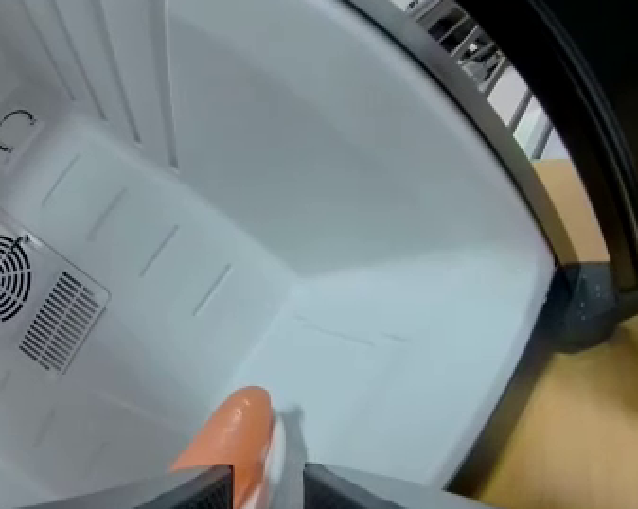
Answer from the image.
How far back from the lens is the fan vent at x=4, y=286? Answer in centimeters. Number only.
16.3

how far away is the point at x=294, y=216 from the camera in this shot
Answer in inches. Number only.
7.4

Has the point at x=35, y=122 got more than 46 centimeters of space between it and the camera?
No

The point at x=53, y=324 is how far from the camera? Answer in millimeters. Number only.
183

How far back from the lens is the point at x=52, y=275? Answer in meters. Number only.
0.188

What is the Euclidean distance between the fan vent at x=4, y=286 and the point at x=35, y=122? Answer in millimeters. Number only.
164

